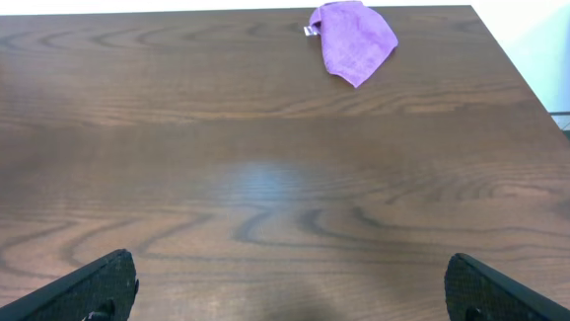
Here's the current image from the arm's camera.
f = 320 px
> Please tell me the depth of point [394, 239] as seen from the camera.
44.6 cm
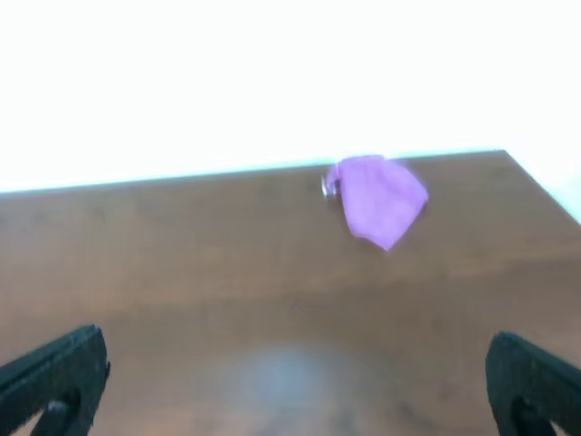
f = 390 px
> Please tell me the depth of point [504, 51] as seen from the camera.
77.0 cm
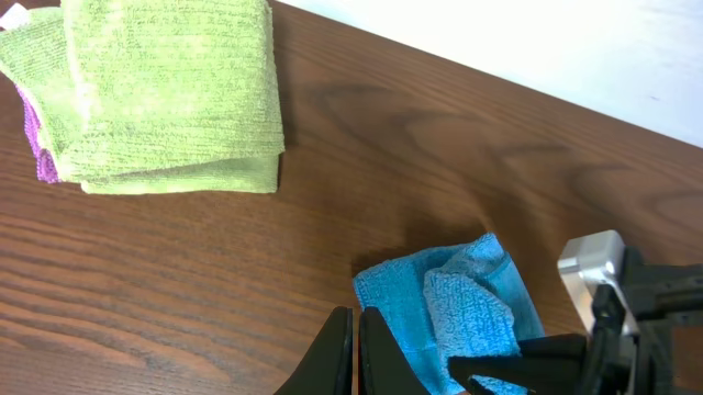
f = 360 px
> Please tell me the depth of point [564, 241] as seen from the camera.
36.2 cm
